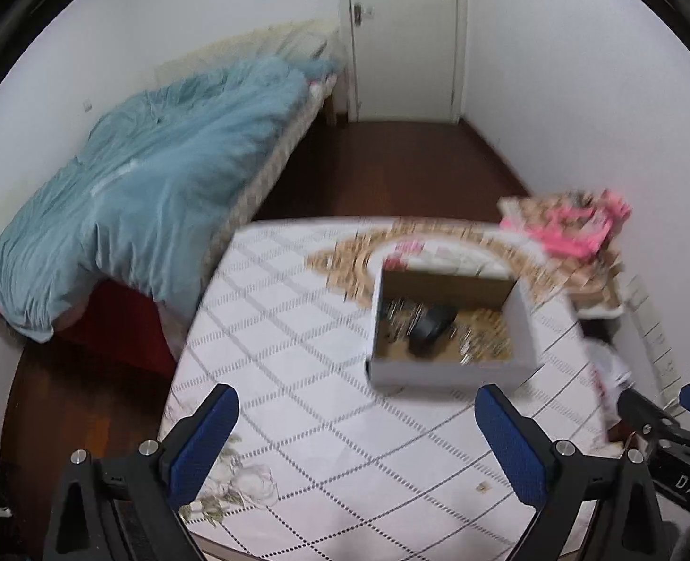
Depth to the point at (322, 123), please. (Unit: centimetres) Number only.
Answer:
217.2
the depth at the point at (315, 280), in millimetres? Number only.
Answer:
419
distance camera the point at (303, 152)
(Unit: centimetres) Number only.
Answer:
177.7
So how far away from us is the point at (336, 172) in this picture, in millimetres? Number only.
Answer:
1545
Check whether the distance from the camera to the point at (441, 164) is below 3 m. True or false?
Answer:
True.
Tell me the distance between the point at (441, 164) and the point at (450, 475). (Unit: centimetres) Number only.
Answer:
168.1
